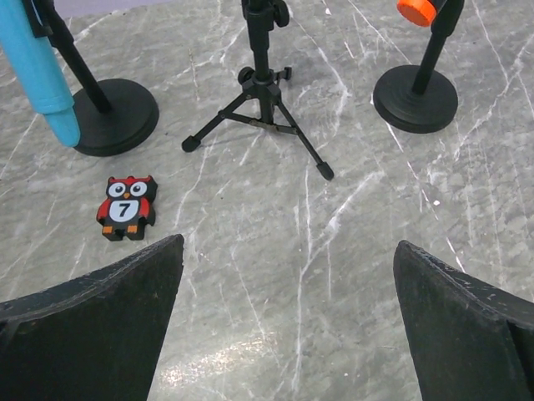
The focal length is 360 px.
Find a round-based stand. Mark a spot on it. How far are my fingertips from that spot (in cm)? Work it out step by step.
Where the fingertips would meet: pixel (288, 245), depth ≈ 14.9 cm
Round-based stand: pixel (417, 113), depth ≈ 45.1 cm
Forward = object depth − fingertip depth = 45.1 − 14.9 = 30.2 cm
Right of the fingertips ≈ 15.0 cm
Down from the fingertips ≈ -13.0 cm
Distance = √(forward² + right² + down²) = √(30.2² + 15.0² + (-13.0)²) = 36.1 cm
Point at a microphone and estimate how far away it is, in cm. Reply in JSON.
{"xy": [420, 18], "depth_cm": 28.9}
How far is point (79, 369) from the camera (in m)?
0.081
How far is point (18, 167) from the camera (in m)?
0.419
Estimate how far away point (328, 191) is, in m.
0.412
